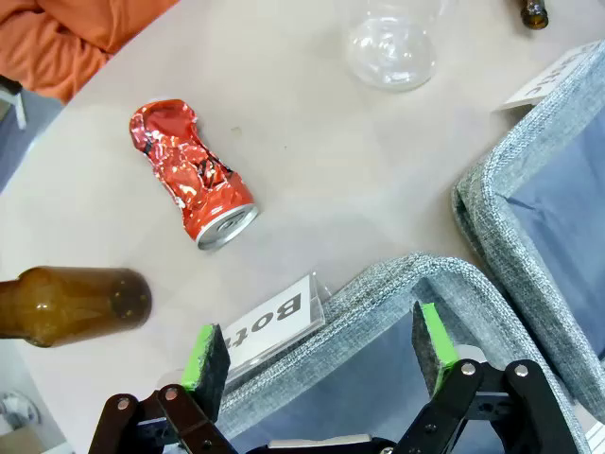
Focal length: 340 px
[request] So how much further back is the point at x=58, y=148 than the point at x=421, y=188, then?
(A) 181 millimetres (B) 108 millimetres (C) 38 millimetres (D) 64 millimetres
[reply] D
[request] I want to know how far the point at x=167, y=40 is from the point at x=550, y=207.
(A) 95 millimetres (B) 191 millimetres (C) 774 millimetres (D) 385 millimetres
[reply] D
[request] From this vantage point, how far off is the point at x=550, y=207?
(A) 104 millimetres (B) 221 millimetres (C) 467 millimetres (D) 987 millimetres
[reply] B
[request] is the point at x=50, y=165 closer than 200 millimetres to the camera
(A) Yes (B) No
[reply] B
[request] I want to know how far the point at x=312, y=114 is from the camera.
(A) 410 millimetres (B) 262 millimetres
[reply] B
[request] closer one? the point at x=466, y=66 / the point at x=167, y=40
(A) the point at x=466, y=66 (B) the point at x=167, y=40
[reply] A
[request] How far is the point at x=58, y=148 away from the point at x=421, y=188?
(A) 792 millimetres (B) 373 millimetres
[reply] B
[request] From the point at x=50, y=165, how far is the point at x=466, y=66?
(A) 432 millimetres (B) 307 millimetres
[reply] A
